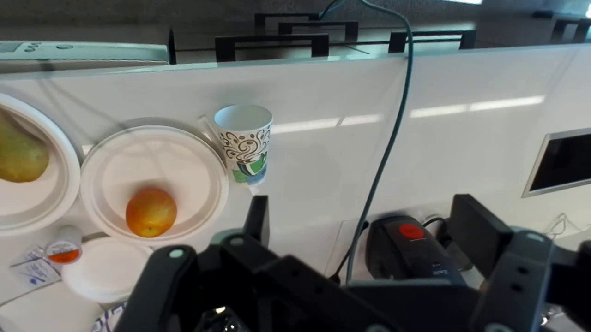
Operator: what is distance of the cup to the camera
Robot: roughly 51.5 centimetres
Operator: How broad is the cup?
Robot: roughly 7.2 centimetres
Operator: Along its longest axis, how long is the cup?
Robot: roughly 12.1 centimetres
